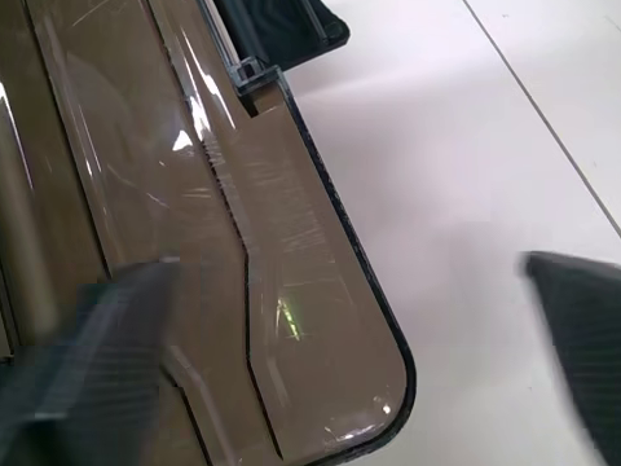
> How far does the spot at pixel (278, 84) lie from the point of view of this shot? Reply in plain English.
The spot at pixel (278, 84) sits about 0.127 m away.
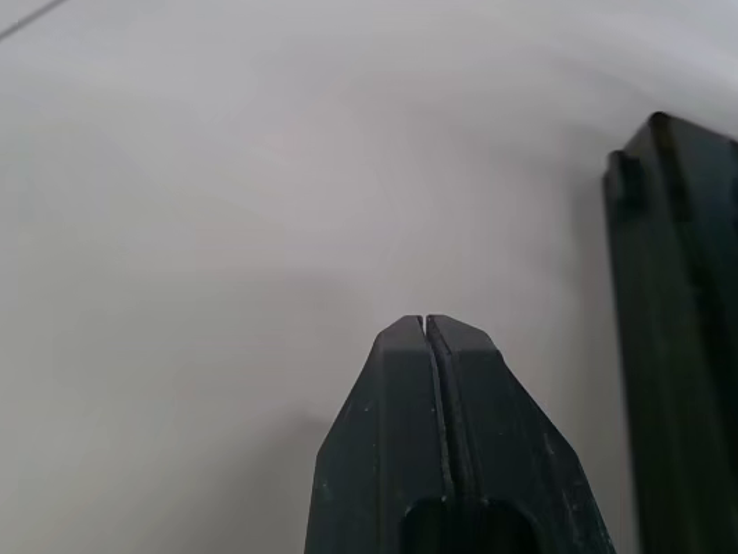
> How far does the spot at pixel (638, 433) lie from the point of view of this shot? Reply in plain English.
The spot at pixel (638, 433) sits about 0.133 m away.
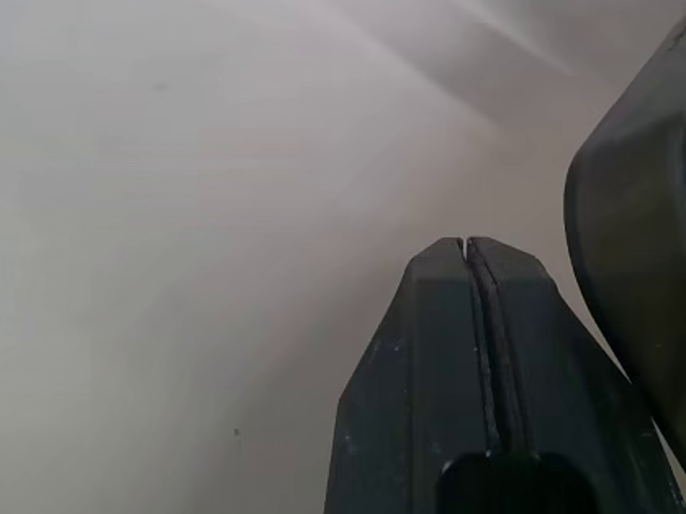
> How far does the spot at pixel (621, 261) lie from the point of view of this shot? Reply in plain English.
The spot at pixel (621, 261) sits about 0.062 m away.
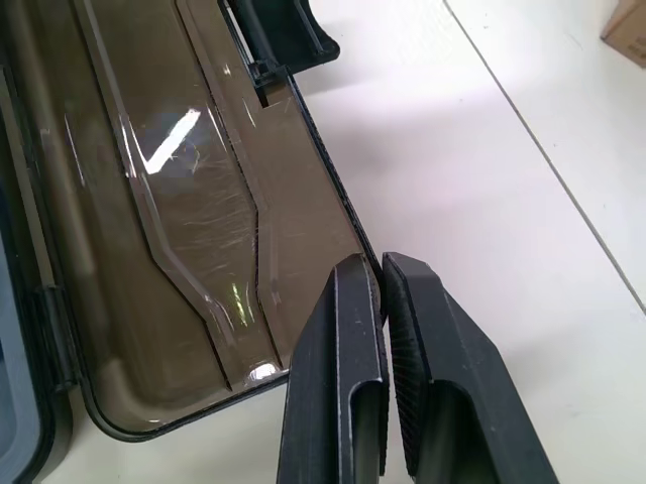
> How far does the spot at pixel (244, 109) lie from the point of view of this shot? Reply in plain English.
The spot at pixel (244, 109) sits about 0.125 m away.
